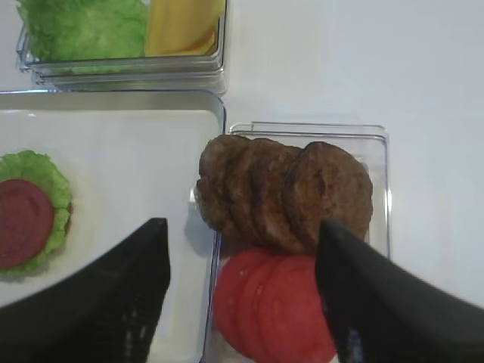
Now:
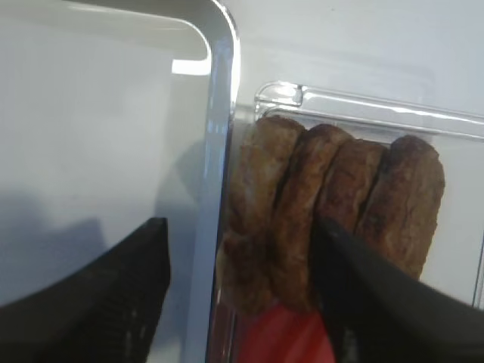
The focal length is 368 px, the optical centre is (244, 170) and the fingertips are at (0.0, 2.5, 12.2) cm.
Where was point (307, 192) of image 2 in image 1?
[244, 162]
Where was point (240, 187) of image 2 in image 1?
[203, 155]
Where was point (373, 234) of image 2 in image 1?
[289, 187]
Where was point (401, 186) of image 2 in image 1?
[307, 162]
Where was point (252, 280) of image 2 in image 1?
[211, 201]
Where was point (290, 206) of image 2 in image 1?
[234, 170]
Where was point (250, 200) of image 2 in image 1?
[207, 159]
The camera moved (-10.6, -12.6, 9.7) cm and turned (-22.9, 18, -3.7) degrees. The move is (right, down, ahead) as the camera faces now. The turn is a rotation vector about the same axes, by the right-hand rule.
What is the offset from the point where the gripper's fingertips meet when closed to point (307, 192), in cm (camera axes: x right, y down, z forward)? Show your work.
Match in image 1: (244, 162)
Lens distortion: small
Corrected for the turn = (244, 162) rotated by (22.9, -18, 3.7) degrees = (123, -5)
Shift in y = -5 − 192 = -197 px
Pixels from centre = -5 − 170 = -175 px
Depth = (focal length × move down − pixels from centre × move ahead) / shift = (368 × (-12.6) − (-175) × 9.7) / (-197) = (-4636.8 − (-1697.5)) / (-197) = -2939.3 / (-197) = 14.9 cm
Right of the camera = (x − centre x) × depth / focal length = (307 − 244) × 14.9 / 368 = 2.6 cm
Down from the camera = (y − centre y) × depth / focal length = (192 − 170) × 14.9 / 368 = 0.9 cm
Offset = (right, down, depth) − fingertips = (2.6, 0.9, 14.9) − (0.0, 2.5, 12.2) = (2.6, -1.6, 2.7) cm
Between the fingers? no
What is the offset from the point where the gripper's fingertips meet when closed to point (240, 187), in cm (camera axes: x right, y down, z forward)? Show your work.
Match in image 1: (203, 155)
Lens distortion: small
Corrected for the turn = (203, 155) rotated by (22.9, -18, 3.7) degrees = (70, -22)
Shift in y = -22 − 187 = -209 px
Pixels from centre = -22 − 170 = -192 px
Depth = (focal length × move down − pixels from centre × move ahead) / shift = (368 × (-12.6) − (-192) × 9.7) / (-209) = (-4636.8 − (-1862.4)) / (-209) = -2774.4 / (-209) = 13.3 cm
Right of the camera = (x − centre x) × depth / focal length = (240 − 244) × 13.3 / 368 = -0.1 cm
Down from the camera = (y − centre y) × depth / focal length = (187 − 170) × 13.3 / 368 = 0.6 cm
Offset = (right, down, depth) − fingertips = (-0.1, 0.6, 13.3) − (0.0, 2.5, 12.2) = (-0.1, -1.9, 1.1) cm
Between the fingers? no
